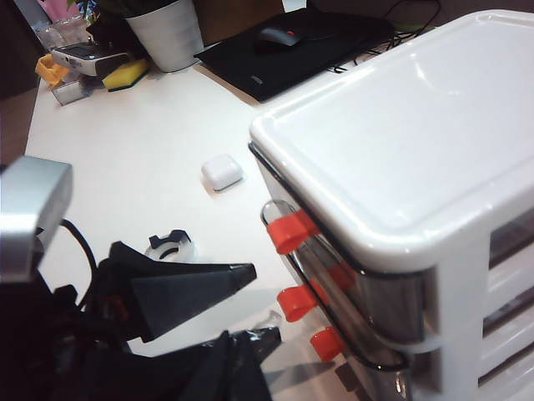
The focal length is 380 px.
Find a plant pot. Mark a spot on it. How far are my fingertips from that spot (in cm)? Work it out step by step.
Where the fingertips would meet: at (236, 347), depth ≈ 9.6 cm
Plant pot: at (168, 31), depth ≈ 84.2 cm
Forward = object depth - fingertip depth = 84.2 - 9.6 = 74.6 cm
Right of the fingertips ≈ -22.0 cm
Down from the fingertips ≈ -40.8 cm
Total distance = sqrt(forward^2 + right^2 + down^2) = sqrt(74.6^2 + (-22.0)^2 + (-40.8)^2) = 87.8 cm
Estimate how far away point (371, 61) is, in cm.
21.5
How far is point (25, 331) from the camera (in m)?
0.169
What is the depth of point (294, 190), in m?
0.161
